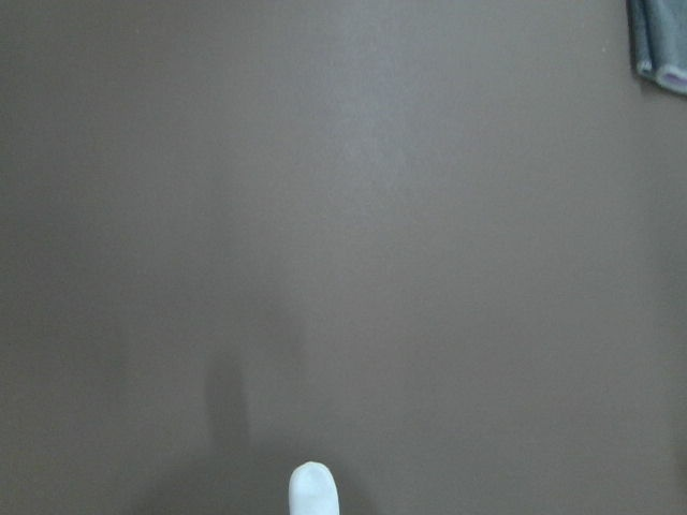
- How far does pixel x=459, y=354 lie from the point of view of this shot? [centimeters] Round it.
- About 34 centimeters.
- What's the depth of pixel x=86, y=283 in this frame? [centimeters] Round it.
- About 30 centimeters.
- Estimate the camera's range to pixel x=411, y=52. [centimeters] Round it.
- About 38 centimeters.
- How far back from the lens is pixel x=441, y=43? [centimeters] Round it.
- About 39 centimeters.
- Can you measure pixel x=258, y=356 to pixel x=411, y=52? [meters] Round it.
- About 0.25 meters.
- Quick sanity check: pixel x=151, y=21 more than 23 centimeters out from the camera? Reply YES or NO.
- YES.
